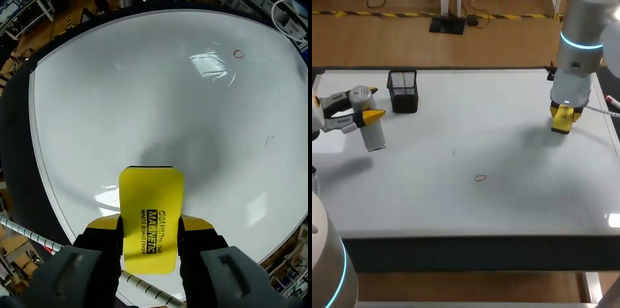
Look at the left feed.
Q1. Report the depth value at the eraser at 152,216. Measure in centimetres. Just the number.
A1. 9.1

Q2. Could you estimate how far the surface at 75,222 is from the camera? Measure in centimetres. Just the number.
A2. 15.6

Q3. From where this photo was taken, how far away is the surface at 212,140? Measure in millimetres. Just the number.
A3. 159

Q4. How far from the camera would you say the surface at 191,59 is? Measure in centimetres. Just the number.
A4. 16.0

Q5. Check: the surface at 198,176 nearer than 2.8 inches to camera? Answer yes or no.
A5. no

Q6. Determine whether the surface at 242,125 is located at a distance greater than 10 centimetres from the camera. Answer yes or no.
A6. yes

